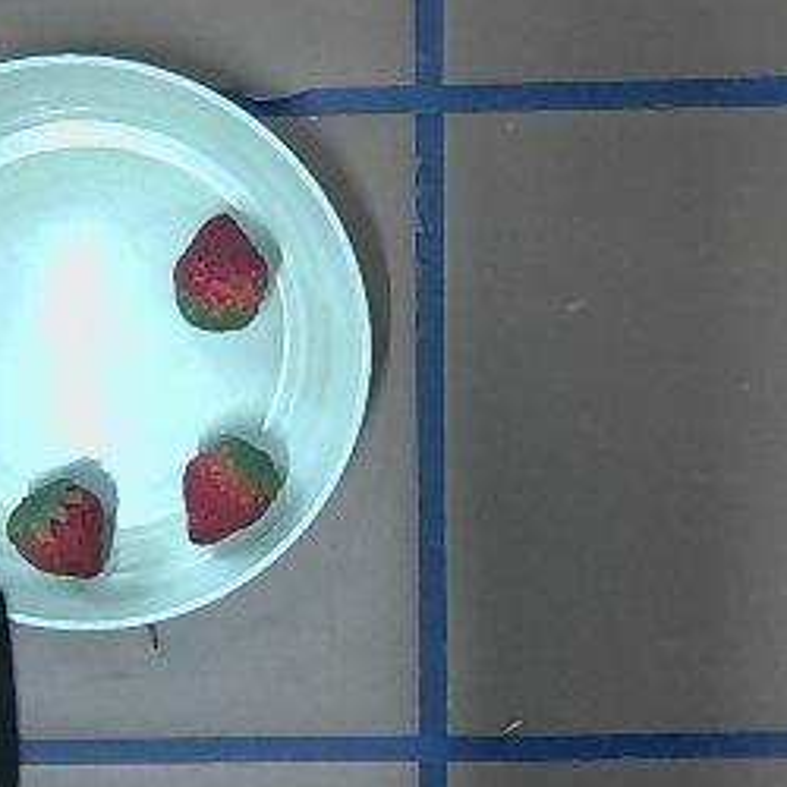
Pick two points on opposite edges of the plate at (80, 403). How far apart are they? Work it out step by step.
Real size ~ 19.5 cm
Edges: (80, 58), (80, 628)
Size in the image = 628 - 58 = 570 px
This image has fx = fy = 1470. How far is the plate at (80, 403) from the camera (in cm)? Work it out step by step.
Distance from the camera = focal length * real size / size in the image = 1470 * 19.5 / 570 = 50.3 cm
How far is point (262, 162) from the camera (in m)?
0.49
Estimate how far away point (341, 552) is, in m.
0.53
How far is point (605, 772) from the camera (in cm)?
53.8
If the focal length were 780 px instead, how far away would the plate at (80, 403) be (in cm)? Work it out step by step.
Distance from the camera = focal length * real size / size in the image = 780 * 19.5 / 570 = 26.7 cm
